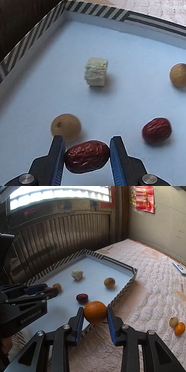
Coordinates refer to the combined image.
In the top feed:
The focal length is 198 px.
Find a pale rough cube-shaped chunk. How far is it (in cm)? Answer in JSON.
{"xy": [96, 71], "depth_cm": 18.7}
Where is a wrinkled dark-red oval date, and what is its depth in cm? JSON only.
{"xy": [87, 156], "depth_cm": 10.7}
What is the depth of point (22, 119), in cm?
18.0
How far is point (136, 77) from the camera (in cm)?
21.6
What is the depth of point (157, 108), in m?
0.19
